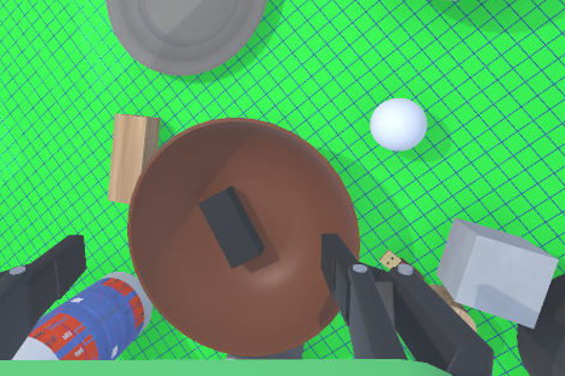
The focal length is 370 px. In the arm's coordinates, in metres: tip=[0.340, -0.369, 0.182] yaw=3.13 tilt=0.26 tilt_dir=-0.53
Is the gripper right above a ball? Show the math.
Ball: at (398, 124)
Where the gripper would land: (269, 188)
Offset right in the picture: about 0.098 m
Offset up in the picture: about 0.055 m
Picture right, in the arm's axes = (cos(yaw), sin(yaw)) = (cos(3.13), sin(3.13)) = (-1.000, 0.012)
Picture up, in the arm's axes = (-sin(yaw), cos(yaw)) = (-0.012, -1.000)
Move = offset right * picture right + offset up * picture up = 0.098 * (-1.000, 0.012) + 0.055 * (-0.012, -1.000) = (-0.099, -0.054) m
Goal = tip + move = (0.340, -0.369) + (-0.099, -0.054) = (0.241, -0.423) m
Length of the move = sqrt((-0.099)^2 + (-0.054)^2) = 0.113 m
Lined up (within 0.02 m)? 0.113 >= 0.02, so no
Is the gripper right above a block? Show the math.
Block: at (232, 227)
Where the gripper would land: (269, 188)
Offset right in the picture: about -0.028 m
Offset up in the picture: about -0.029 m
Picture right, in the arm's axes = (cos(yaw), sin(yaw)) = (cos(3.13), sin(3.13)) = (-1.000, 0.012)
Picture up, in the arm's axes = (-sin(yaw), cos(yaw)) = (-0.012, -1.000)
Move = offset right * picture right + offset up * picture up = -0.028 * (-1.000, 0.012) + (-0.029) * (-0.012, -1.000) = (0.028, 0.029) m
Goal = tip + move = (0.340, -0.369) + (0.028, 0.029) = (0.368, -0.340) m
Length of the move = sqrt(0.028^2 + 0.029^2) = 0.040 m
Lined up (within 0.02 m)? 0.040 >= 0.02, so no
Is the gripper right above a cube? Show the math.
Cube: at (496, 272)
Where the gripper would land: (269, 188)
Offset right in the picture: about 0.157 m
Offset up in the picture: about -0.042 m
Picture right, in the arm's axes = (cos(yaw), sin(yaw)) = (cos(3.13), sin(3.13)) = (-1.000, 0.012)
Picture up, in the arm's axes = (-sin(yaw), cos(yaw)) = (-0.012, -1.000)
Move = offset right * picture right + offset up * picture up = 0.157 * (-1.000, 0.012) + (-0.042) * (-0.012, -1.000) = (-0.156, 0.044) m
Goal = tip + move = (0.340, -0.369) + (-0.156, 0.044) = (0.184, -0.325) m
Length of the move = sqrt((-0.156)^2 + 0.044^2) = 0.162 m
Lined up (within 0.02 m)? 0.162 >= 0.02, so no
